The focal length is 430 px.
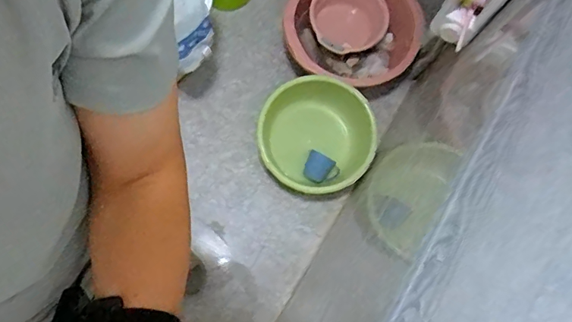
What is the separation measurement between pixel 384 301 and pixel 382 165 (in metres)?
0.422

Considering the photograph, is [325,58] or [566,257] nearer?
[566,257]

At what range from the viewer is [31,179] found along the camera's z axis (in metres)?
0.252

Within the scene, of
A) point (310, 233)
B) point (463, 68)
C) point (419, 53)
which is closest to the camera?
point (310, 233)

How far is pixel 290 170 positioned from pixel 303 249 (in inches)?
10.74

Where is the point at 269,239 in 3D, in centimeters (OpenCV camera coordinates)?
(-5.2, 24.7, 133.5)

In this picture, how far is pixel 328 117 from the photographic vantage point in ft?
4.954

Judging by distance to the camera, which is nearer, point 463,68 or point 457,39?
point 457,39

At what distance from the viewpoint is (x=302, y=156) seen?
1473mm

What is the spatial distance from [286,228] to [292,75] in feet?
2.000

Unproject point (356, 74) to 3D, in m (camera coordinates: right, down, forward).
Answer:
(0.267, -0.327, 1.696)

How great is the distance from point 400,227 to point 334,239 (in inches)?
7.92

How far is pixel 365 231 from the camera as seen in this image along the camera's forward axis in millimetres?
1335

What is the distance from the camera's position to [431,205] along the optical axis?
1.326 metres

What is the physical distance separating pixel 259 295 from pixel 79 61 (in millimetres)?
1128

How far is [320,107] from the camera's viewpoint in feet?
4.979

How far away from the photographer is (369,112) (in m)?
1.437

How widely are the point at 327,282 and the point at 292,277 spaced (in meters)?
0.104

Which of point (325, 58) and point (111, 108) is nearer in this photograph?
point (111, 108)

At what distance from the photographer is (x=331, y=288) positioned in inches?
49.49

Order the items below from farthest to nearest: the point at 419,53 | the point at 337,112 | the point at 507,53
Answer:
the point at 419,53 → the point at 337,112 → the point at 507,53

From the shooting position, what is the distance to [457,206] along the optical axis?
0.490 metres

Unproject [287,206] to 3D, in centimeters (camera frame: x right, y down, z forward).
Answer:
(0.2, 14.6, 137.5)
